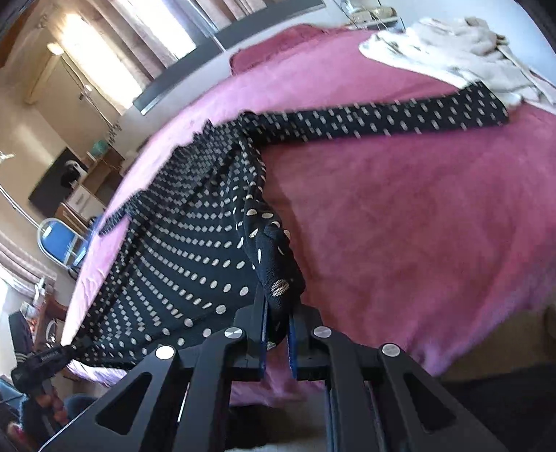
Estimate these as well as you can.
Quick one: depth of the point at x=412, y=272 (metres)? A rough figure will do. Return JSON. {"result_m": 0.15}
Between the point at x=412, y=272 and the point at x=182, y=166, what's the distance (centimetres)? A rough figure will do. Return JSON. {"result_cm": 50}
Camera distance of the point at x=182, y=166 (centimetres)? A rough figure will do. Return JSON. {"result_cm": 48}
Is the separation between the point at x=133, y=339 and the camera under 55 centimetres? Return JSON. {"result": true}
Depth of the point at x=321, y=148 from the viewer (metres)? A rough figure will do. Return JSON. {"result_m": 0.29}
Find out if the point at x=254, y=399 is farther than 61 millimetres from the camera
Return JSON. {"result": true}
